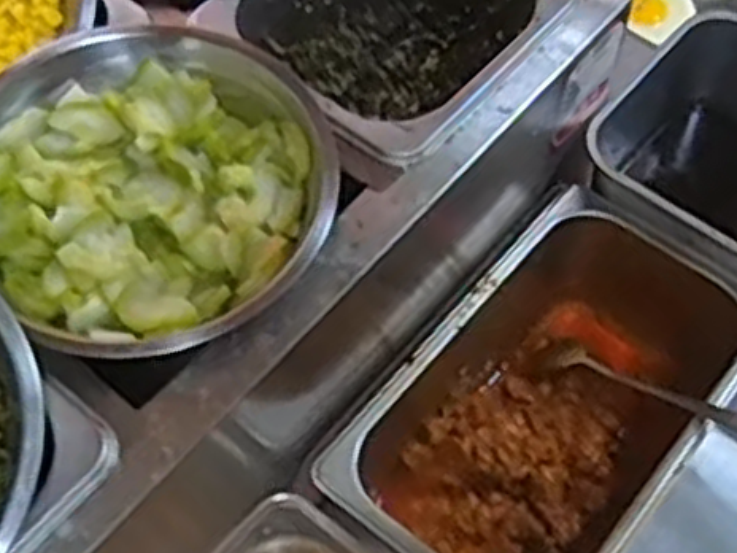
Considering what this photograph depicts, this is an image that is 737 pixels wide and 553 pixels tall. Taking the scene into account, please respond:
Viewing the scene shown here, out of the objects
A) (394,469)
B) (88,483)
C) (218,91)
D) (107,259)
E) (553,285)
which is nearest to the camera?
(88,483)

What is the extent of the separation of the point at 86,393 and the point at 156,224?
0.101 m

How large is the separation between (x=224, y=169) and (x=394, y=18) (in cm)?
21.5

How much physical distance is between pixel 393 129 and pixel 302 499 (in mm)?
200

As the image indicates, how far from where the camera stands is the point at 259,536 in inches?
22.33

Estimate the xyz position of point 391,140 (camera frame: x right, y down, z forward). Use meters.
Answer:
(0.012, -0.070, 0.553)

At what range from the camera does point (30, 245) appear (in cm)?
53.0

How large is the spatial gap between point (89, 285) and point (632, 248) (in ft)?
1.216

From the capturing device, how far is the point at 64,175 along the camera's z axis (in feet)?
1.769

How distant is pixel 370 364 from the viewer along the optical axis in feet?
2.041

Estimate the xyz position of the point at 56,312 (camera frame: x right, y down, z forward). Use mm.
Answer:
(-146, 17, 520)

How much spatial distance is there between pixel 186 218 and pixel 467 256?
0.196 meters

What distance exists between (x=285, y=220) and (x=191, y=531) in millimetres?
182

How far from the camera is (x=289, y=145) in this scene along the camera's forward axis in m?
0.549

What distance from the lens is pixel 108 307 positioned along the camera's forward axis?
0.524m

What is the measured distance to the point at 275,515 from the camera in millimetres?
571

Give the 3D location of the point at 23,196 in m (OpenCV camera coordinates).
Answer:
(-0.167, -0.039, 0.537)

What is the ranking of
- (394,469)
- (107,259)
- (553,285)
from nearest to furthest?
1. (107,259)
2. (394,469)
3. (553,285)

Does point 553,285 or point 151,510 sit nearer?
point 151,510

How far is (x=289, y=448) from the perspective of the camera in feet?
1.959

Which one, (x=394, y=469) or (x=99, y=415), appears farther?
(x=394, y=469)

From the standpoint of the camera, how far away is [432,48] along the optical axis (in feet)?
2.235

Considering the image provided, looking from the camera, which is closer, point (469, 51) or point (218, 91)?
point (218, 91)
